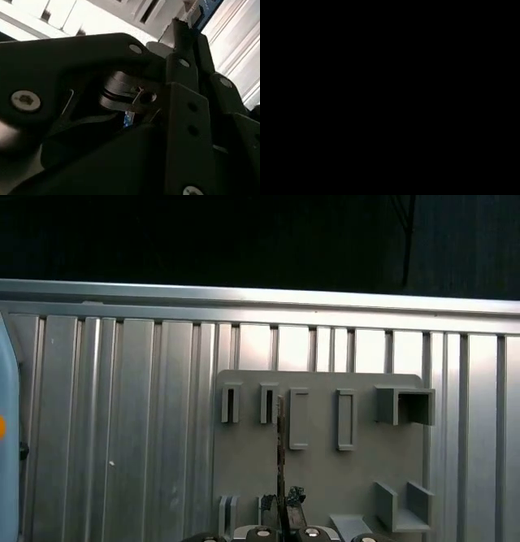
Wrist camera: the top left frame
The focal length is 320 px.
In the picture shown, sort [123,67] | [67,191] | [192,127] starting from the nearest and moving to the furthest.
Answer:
[67,191], [192,127], [123,67]

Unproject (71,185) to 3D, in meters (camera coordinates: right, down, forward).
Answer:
(-0.011, 0.017, 0.067)

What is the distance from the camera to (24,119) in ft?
0.245

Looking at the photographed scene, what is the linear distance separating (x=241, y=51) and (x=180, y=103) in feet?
0.871

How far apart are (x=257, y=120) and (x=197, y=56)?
4.1 centimetres

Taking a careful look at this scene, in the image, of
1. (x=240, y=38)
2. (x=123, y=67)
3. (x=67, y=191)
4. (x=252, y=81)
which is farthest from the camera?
(x=252, y=81)

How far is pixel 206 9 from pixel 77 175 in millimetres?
115

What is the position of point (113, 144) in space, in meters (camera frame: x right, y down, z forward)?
(-0.004, 0.011, 0.081)

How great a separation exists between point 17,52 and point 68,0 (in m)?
0.249

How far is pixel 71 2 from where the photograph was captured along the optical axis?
324 mm

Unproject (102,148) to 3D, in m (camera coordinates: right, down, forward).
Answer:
(-0.006, 0.012, 0.078)

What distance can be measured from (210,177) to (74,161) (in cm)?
3.1

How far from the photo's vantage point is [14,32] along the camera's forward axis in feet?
1.152

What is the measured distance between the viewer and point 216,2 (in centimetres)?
15.1

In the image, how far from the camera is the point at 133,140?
0.084m

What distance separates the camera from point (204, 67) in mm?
137

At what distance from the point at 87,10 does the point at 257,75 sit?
0.199 m

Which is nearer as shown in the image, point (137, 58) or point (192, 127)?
point (192, 127)

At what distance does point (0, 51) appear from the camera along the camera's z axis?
88 millimetres

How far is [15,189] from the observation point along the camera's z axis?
6.6cm

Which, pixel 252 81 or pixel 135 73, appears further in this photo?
pixel 252 81

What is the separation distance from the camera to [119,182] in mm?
72
